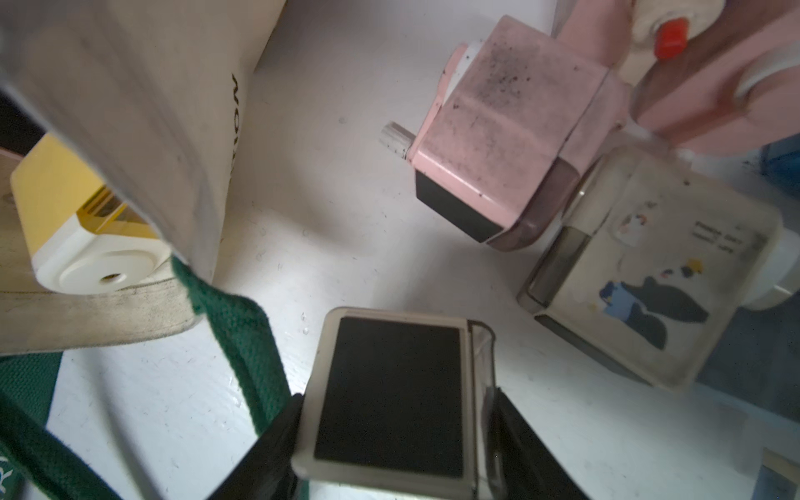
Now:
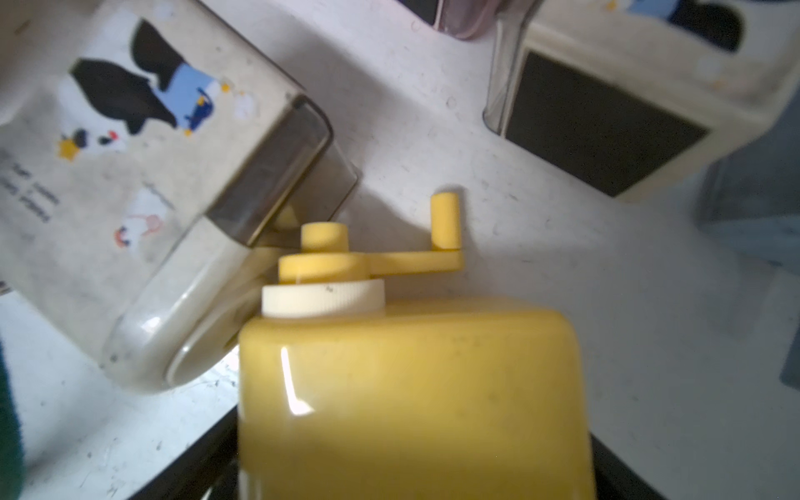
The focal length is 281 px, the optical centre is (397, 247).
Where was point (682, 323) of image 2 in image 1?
[681, 452]
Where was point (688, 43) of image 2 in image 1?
[641, 340]
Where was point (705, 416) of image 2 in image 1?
out of view
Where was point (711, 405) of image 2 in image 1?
out of view
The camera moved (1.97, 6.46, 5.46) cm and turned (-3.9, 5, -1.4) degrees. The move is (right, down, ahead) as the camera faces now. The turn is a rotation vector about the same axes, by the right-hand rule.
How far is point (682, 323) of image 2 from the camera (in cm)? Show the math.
Match in image 1: (681, 452)
Lens distortion: small, but non-square pixels can throw off triangulation
Estimated depth: about 10.9 cm
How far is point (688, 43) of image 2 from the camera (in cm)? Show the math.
Match in image 1: (641, 340)
Lens distortion: small, but non-square pixels can throw off triangulation
Estimated depth: about 5.7 cm
